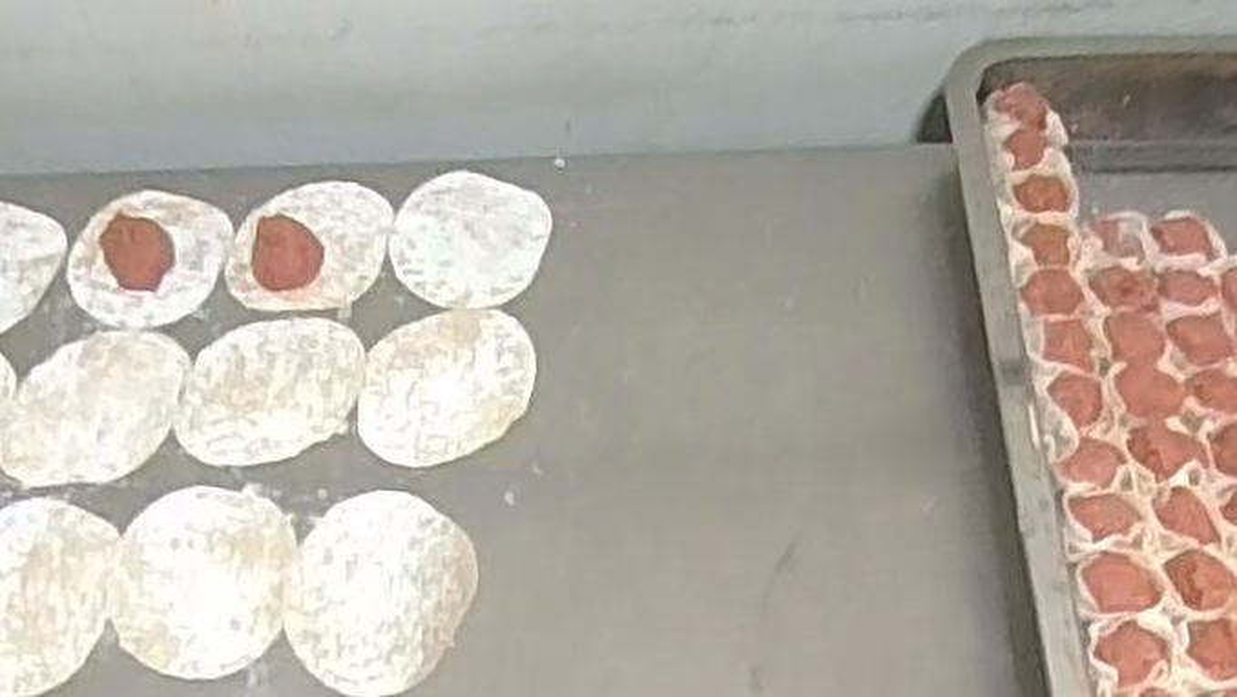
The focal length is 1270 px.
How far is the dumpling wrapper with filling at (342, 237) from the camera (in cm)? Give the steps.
Opposite edges: (231, 246), (386, 246)
True size ~ 8.0 cm
Size in the image = 386 - 231 = 155 px
Depth = focal length * true size / size in the image = 1270 * 8.0 / 155 = 65.5 cm
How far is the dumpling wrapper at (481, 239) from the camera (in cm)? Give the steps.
Opposite edges: (389, 237), (550, 237)
True size ~ 8.3 cm
Size in the image = 550 - 389 = 161 px
Depth = focal length * true size / size in the image = 1270 * 8.3 / 161 = 65.5 cm
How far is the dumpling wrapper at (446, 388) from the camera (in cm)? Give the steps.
Opposite edges: (361, 388), (534, 388)
True size ~ 8.2 cm
Size in the image = 534 - 361 = 173 px
Depth = focal length * true size / size in the image = 1270 * 8.2 / 173 = 60.2 cm
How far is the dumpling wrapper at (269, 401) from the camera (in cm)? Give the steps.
Opposite edges: (182, 393), (359, 393)
True size ~ 8.4 cm
Size in the image = 359 - 182 = 177 px
Depth = focal length * true size / size in the image = 1270 * 8.4 / 177 = 60.3 cm
